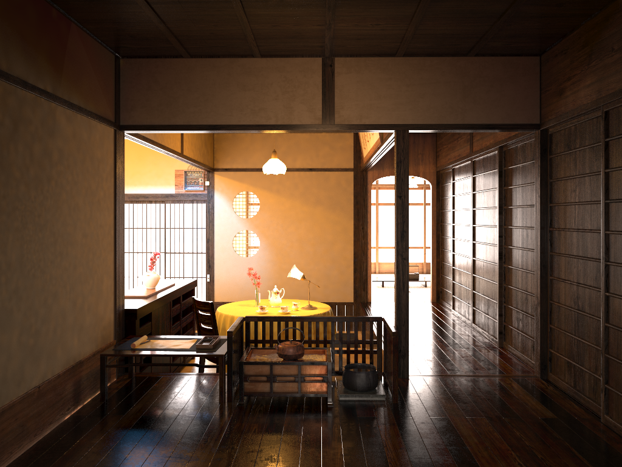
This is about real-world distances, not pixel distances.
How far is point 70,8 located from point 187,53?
3.45 ft

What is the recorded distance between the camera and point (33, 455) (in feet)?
9.63

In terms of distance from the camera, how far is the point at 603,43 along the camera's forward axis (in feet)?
11.1

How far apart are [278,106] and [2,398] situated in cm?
277

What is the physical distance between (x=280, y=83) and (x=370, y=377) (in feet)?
7.86

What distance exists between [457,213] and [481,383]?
3217 mm

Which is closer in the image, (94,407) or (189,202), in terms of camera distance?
(94,407)

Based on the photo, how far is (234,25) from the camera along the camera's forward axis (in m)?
3.69

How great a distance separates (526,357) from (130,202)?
6096 millimetres

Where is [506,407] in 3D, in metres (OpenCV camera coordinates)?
(1.33, 1.29, 3.68)

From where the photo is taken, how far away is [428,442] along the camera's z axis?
3092 mm

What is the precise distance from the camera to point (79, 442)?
309 centimetres

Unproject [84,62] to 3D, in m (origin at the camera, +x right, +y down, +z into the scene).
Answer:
(-1.59, -1.08, 3.76)

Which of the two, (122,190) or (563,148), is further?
(122,190)

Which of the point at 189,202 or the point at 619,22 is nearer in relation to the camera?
the point at 619,22

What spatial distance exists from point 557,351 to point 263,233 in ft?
16.2

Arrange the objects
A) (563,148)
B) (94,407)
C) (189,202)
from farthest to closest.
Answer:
(189,202) → (563,148) → (94,407)

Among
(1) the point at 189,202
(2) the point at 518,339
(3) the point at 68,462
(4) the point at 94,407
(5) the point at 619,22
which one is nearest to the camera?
(3) the point at 68,462

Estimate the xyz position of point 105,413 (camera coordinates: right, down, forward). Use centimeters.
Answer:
(-136, 129, 356)

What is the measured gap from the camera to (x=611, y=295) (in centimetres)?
329

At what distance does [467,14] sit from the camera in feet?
11.4

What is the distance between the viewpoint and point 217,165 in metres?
8.28

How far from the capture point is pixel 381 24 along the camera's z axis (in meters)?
3.65
